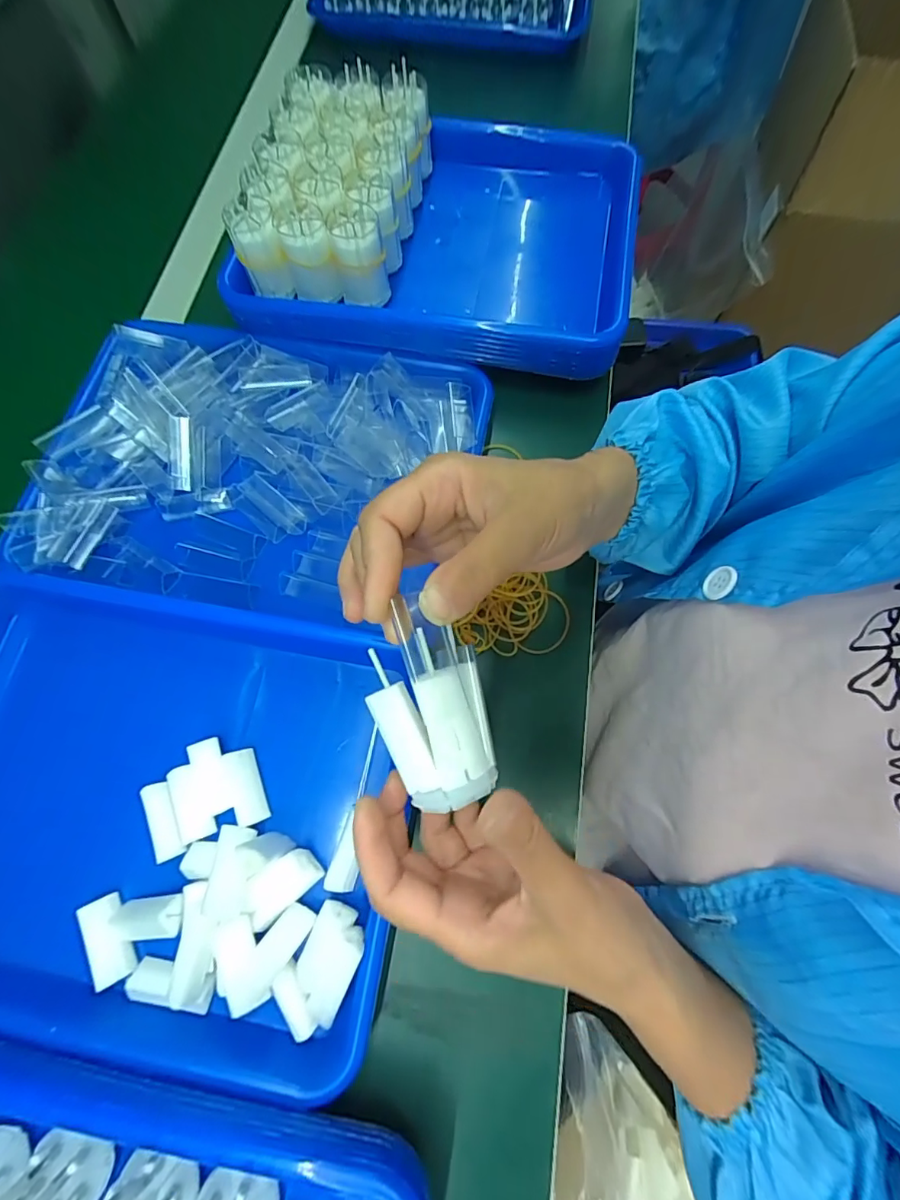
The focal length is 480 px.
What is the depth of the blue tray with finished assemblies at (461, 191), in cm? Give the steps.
Opposite edges: (225, 215), (632, 275)
True span: about 34.5 cm
Span in pixels = sqrt((632 - 225)^2 + (275 - 215)^2) = 411 px
Depth = focal length * true span / span in pixels = 480 * 34.5 / 411 = 40.3 cm
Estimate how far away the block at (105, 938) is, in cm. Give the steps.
Opposite edges: (97, 900), (117, 982)
True span: about 5.0 cm
Span in pixels = sqrt((117 - 97)^2 + (982 - 900)^2) = 84 px
Depth = focal length * true span / span in pixels = 480 * 5.0 / 84 = 28.6 cm
